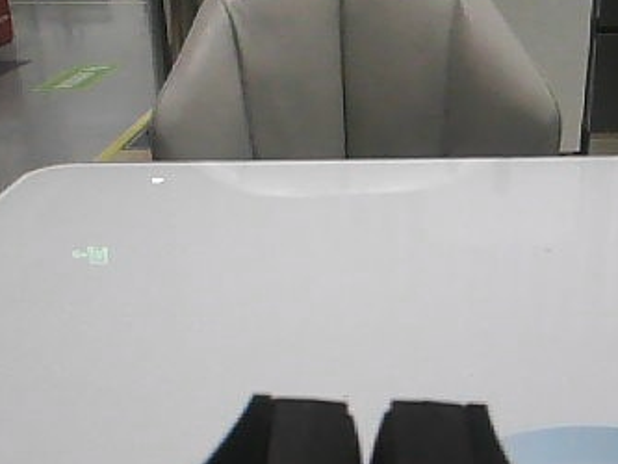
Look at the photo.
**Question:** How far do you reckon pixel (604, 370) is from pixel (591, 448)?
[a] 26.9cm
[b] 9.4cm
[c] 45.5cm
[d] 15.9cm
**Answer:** b

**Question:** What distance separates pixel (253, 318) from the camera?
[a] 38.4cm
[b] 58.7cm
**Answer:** b

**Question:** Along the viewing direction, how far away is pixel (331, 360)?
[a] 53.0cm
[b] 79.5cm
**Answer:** a

